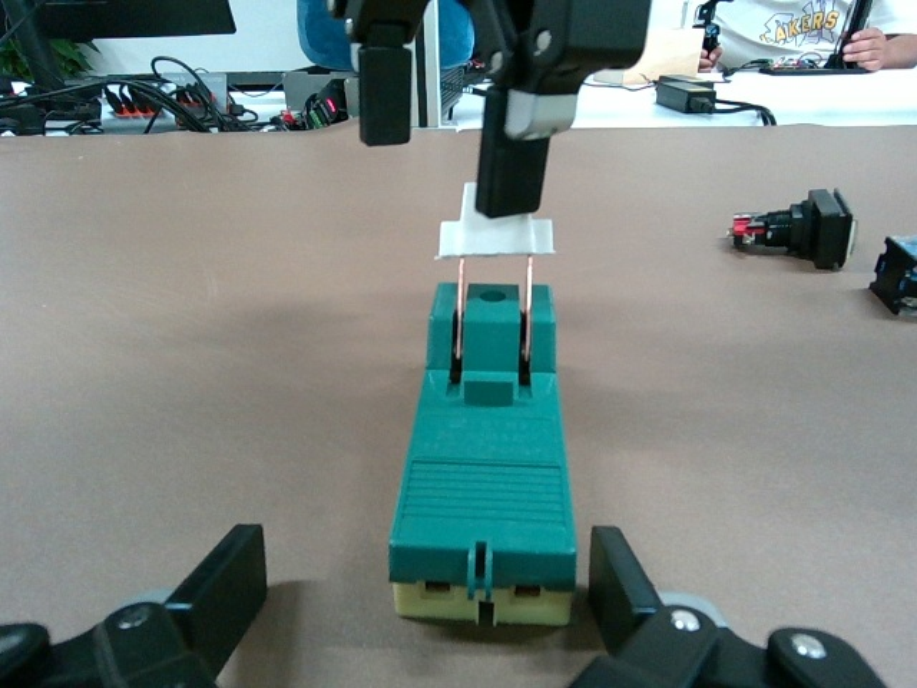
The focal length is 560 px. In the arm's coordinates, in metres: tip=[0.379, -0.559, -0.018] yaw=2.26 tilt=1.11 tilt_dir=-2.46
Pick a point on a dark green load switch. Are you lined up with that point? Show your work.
Dark green load switch: pixel (489, 475)
Where the gripper would land if it went straight down: (428, 560)
Error right in the image: about 0.018 m
Error up in the image: about -0.005 m, after correcting for the viewing angle (in raw pixels, the point is above the landing spot)
Image right, in the arm's axes = (cos(yaw), sin(yaw)) = (cos(2.26), sin(2.26)) = (-0.636, 0.772)
Image up, in the arm's axes = (-sin(yaw), cos(yaw)) = (-0.772, -0.636)
Move = error right * image right + error up * image up = 0.018 * (-0.636, 0.772) + (-0.005) * (-0.772, -0.636) = (-0.008, 0.017) m
New position = tip + move = (0.379, -0.559) + (-0.008, 0.017) = (0.371, -0.542) m
Distance to move = sqrt((-0.008)^2 + 0.017^2) = 0.019 m
Lined up (within 0.02 m)? 0.019 < 0.02, so yes
